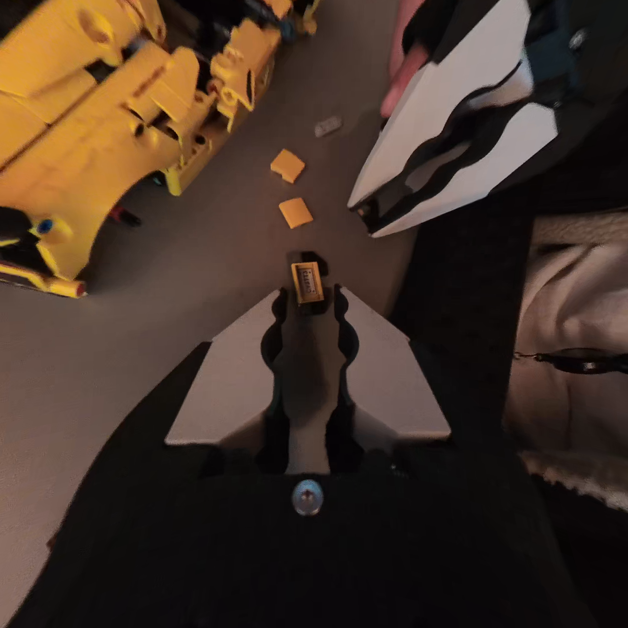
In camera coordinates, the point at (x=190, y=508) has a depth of five centimetres.
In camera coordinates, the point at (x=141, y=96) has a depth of ten centimetres.
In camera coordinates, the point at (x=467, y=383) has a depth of seventeen centimetres.
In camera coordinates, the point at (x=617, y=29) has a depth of eleven centimetres.
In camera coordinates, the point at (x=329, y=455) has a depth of fifteen centimetres.
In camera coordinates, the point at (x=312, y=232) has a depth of seventeen centimetres.
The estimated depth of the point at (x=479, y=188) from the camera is fourteen centimetres.
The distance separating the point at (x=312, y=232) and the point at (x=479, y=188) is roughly ten centimetres.
